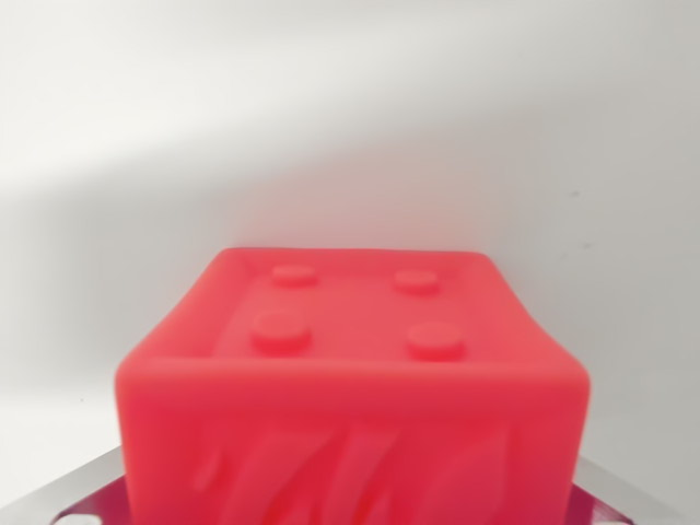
For this image, is the spot at [137, 295] less than 6 cm away from the camera? Format: JSON
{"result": false}
If you measured from the camera, would the spot at [607, 129] or the spot at [154, 504] be closer? Format: JSON
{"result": "spot at [154, 504]"}
is the spot at [590, 72] closer than 15 cm to the camera
Format: JSON
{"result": true}
What's the camera depth reading for the spot at [70, 362] in cm? Format: JSON
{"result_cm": 12.1}
Camera distance of the spot at [551, 298] in cm? Format: JSON
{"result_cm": 11.6}
How far does the spot at [603, 293] lie from the point of view of this shot in cm? Format: JSON
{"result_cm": 11.6}
Report the point-to-point distance between the spot at [607, 129] and the spot at [154, 504]. In cm, please. Format: JSON
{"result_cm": 9.9}
